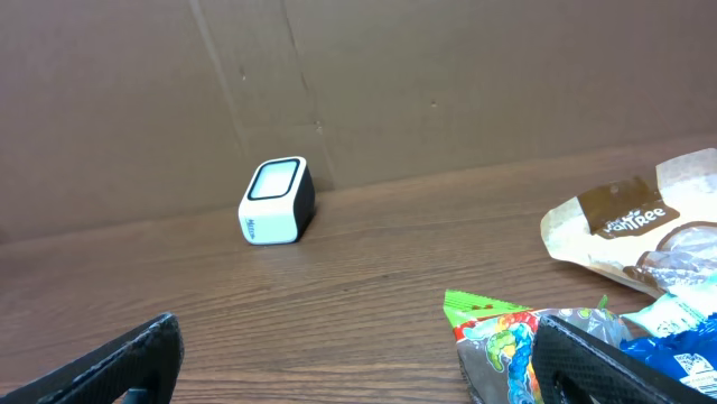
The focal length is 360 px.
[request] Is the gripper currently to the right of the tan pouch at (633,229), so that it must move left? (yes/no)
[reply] no
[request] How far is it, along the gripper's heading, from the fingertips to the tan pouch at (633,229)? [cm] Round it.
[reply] Moving straight along its axis, the tool tip reaches the level of the tan pouch at (633,229) after 21 cm.
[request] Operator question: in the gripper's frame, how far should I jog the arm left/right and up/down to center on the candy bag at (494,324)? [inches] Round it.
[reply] The alignment correction needed for the candy bag at (494,324) in the gripper's frame is 4 in right and 4 in down.
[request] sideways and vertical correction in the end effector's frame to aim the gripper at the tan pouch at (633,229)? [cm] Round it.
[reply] The alignment correction needed for the tan pouch at (633,229) in the end effector's frame is 25 cm right and 9 cm down.
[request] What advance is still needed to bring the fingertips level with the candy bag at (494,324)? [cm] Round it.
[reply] Projected onto the approach axis, the distance from the fingertips to the candy bag at (494,324) comes to 11 cm.
